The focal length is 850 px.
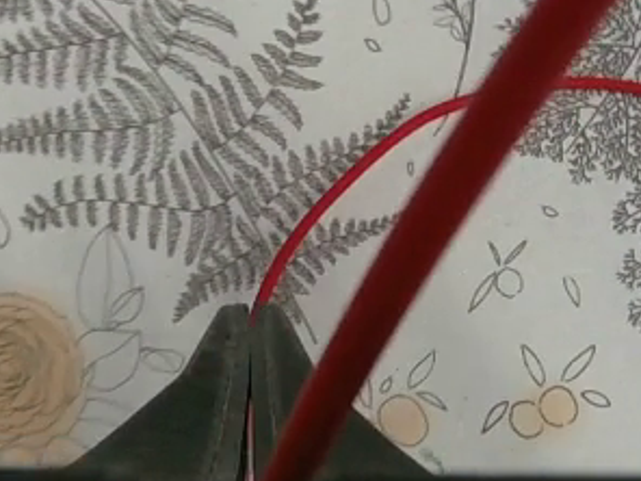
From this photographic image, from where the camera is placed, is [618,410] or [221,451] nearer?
[221,451]

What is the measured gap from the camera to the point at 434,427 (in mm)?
207

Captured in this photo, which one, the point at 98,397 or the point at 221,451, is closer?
the point at 221,451

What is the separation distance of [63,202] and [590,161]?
12.8 cm

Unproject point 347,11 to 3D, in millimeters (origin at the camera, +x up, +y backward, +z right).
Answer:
(56, -206, 6)

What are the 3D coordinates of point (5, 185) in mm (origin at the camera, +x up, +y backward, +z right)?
(14, -208, -79)

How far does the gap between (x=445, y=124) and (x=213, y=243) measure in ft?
0.207

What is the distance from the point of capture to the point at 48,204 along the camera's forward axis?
0.682 ft

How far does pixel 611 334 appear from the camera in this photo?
0.678 feet

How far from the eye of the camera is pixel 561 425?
8.15 inches

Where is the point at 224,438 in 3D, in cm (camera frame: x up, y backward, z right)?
(-2.0, -8.7, -1.0)

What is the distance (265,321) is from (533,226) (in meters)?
0.096

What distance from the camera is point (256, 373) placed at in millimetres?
109

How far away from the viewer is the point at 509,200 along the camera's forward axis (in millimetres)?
207

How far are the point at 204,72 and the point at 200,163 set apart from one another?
0.022 metres

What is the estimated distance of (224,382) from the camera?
0.104 m

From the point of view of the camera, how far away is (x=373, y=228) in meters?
0.207

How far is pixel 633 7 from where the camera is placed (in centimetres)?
20.6

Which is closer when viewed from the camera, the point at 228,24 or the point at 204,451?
the point at 204,451

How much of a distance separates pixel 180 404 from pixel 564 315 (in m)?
0.132

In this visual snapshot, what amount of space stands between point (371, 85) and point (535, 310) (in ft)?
0.219
